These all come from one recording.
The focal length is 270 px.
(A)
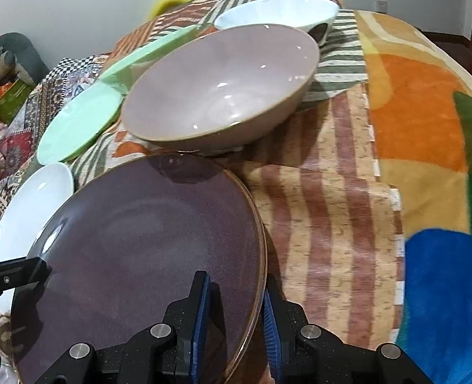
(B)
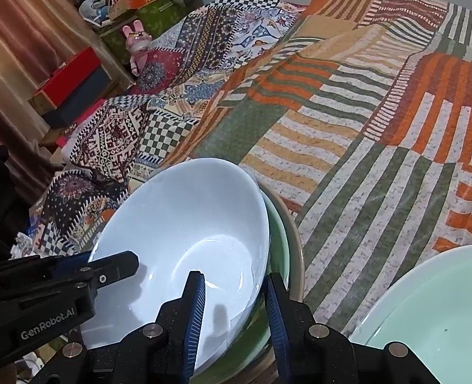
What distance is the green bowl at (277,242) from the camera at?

5.5 inches

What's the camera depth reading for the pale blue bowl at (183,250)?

7.1 inches

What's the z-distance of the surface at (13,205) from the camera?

33.9 inches

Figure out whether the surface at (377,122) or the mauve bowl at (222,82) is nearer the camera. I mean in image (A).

The surface at (377,122)

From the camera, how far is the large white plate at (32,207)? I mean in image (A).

10.7 inches

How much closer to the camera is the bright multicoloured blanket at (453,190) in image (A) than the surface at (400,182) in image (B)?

1.7 inches

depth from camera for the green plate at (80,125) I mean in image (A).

14.0 inches

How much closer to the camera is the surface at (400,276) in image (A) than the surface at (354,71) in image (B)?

7.1 inches

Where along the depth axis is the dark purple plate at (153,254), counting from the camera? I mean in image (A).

6.0 inches

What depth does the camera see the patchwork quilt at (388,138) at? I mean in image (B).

8.6 inches

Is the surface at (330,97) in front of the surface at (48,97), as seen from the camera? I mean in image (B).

Yes

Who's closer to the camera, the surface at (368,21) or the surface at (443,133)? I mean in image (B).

The surface at (443,133)

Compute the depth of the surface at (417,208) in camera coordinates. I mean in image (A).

5.5 inches

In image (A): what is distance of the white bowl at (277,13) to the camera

11.9 inches

